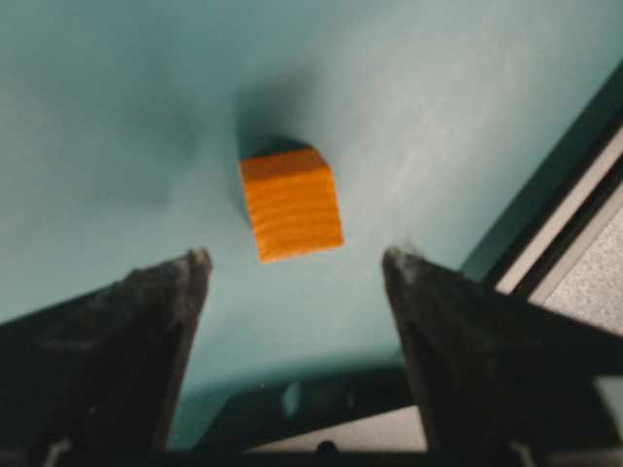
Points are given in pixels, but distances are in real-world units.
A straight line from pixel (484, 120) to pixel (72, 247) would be 13.8 cm long.
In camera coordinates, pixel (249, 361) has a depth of 22.3 cm.
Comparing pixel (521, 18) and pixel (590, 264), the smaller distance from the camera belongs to pixel (521, 18).
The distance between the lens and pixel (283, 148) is 19.9 cm.
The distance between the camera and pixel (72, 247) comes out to 19.9 cm.
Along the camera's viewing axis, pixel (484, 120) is 20.5 cm out.
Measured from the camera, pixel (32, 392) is 7.9 cm away.
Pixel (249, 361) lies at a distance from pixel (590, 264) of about 12.7 cm.
